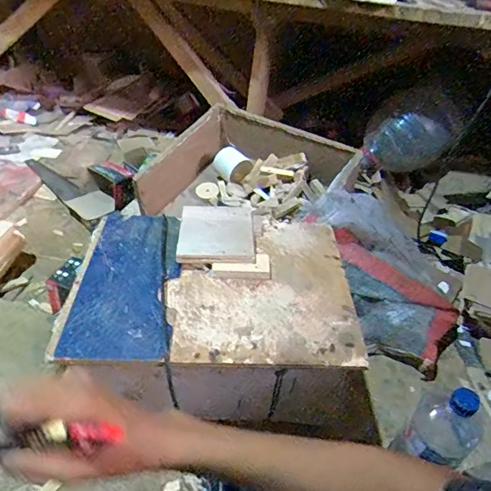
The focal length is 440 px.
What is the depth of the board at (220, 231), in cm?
79.7
